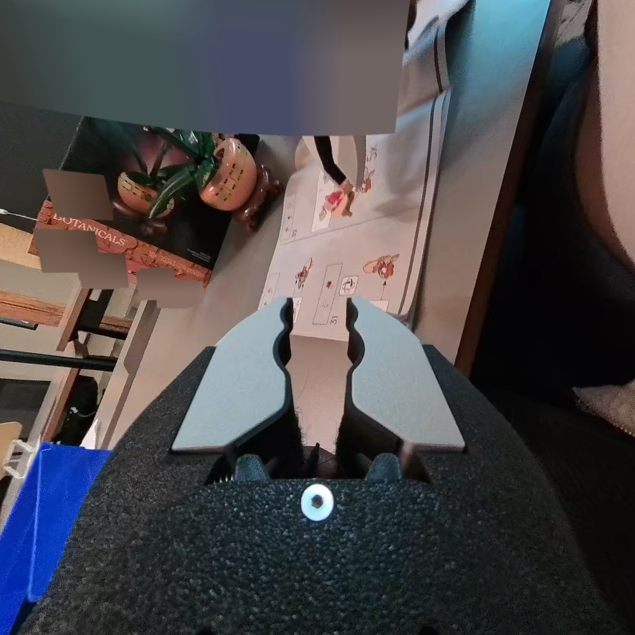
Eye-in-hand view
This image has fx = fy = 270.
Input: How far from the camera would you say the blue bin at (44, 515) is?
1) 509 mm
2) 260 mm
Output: 2
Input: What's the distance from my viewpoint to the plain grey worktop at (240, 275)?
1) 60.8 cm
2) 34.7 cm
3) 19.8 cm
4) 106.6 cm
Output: 2
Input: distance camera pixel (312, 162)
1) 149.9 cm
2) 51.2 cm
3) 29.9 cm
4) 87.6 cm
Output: 3
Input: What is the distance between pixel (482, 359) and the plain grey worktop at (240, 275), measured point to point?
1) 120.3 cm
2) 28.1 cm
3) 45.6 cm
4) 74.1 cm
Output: 2
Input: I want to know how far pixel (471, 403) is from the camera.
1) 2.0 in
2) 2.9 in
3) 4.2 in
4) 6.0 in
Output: 2
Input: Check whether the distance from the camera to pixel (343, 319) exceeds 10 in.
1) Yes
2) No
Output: 2
